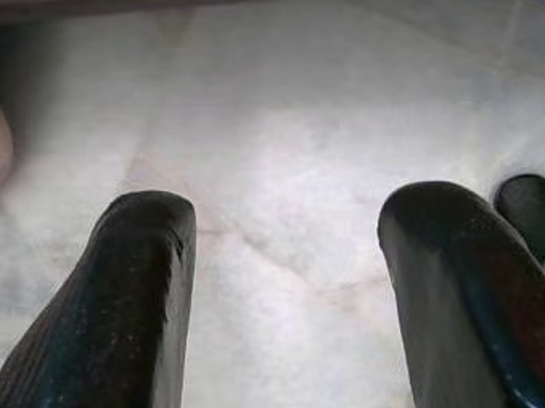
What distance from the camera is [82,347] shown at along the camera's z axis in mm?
60

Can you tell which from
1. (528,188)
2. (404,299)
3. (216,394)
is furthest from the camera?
(216,394)

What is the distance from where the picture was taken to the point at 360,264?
0.660 metres

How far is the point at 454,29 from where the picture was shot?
2.074 feet

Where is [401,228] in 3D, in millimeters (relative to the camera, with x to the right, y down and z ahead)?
(18, 4, 94)

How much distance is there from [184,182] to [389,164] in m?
0.224

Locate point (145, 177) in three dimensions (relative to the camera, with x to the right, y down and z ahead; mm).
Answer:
(-144, -30, 729)

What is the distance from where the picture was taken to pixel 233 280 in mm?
699

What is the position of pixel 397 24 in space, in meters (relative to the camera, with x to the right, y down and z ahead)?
(0.124, -0.178, 0.646)

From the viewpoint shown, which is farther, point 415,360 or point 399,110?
point 399,110

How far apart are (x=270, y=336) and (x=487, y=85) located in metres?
0.333

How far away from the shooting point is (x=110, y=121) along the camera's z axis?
2.438 ft

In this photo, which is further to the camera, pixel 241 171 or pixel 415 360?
pixel 241 171

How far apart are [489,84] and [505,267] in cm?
59.4

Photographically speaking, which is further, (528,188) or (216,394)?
(216,394)

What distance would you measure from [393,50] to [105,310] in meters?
0.621

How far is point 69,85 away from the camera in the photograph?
760 millimetres

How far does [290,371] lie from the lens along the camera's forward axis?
2.235 feet

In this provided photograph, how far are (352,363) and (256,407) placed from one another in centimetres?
11.5

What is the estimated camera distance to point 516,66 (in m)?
0.619

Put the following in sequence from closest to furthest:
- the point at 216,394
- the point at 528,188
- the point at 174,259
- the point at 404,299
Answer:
the point at 174,259
the point at 404,299
the point at 528,188
the point at 216,394

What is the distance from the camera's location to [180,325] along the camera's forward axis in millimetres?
81
